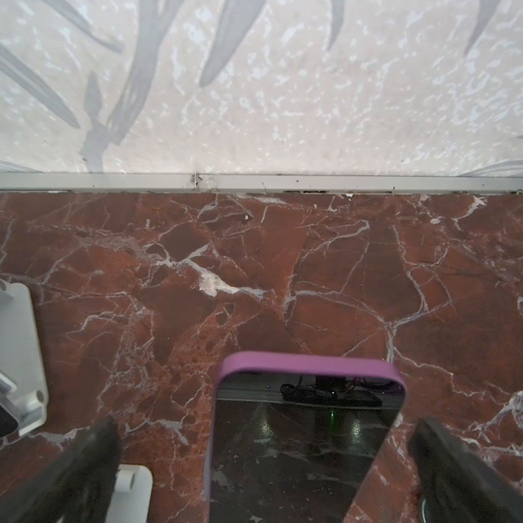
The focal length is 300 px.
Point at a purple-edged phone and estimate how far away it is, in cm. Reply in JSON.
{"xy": [304, 416], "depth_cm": 11.1}
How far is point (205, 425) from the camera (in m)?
0.243
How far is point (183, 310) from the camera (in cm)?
27.8
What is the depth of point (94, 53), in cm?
24.3
